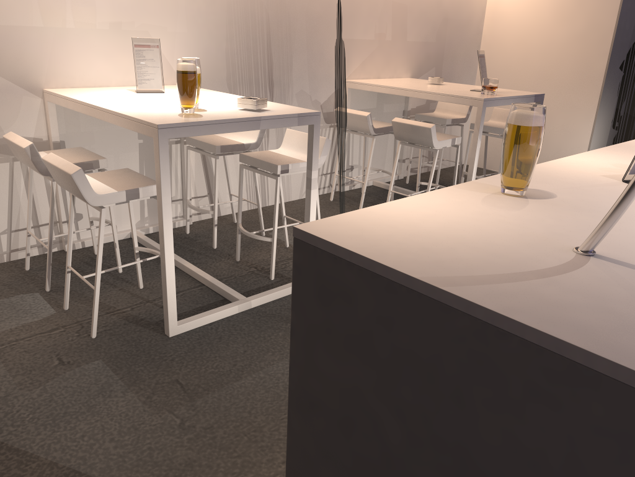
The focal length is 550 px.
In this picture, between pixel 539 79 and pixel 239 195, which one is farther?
pixel 539 79

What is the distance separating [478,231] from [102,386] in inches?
74.5

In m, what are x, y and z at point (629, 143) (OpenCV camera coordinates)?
(1.42, -0.43, 2.51)

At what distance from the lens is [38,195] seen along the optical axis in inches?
143

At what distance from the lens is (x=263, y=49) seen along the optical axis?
14.8ft

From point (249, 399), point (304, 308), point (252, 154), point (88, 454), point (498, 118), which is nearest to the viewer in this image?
point (304, 308)

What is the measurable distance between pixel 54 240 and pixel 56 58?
3.93ft

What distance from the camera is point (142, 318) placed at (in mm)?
3002

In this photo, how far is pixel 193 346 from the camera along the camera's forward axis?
9.09ft

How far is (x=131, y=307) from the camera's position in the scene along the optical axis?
3.11 meters

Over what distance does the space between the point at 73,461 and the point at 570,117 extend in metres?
5.80

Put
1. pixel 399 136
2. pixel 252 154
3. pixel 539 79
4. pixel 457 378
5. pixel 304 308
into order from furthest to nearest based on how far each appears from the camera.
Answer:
pixel 539 79 → pixel 399 136 → pixel 252 154 → pixel 304 308 → pixel 457 378

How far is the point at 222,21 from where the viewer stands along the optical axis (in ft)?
13.7

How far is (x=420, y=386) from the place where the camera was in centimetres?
105

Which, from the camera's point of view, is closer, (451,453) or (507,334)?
(507,334)

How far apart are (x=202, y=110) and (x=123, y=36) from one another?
1267 mm

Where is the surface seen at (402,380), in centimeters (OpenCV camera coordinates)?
(17, 28, 108)

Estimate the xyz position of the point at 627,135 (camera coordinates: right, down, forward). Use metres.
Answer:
(2.54, -0.85, 4.50)

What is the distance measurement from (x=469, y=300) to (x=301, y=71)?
4.22 metres

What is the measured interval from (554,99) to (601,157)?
4.36 metres

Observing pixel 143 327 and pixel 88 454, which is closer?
pixel 88 454

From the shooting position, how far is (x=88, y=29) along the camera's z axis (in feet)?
11.6

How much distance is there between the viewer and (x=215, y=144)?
3793 mm
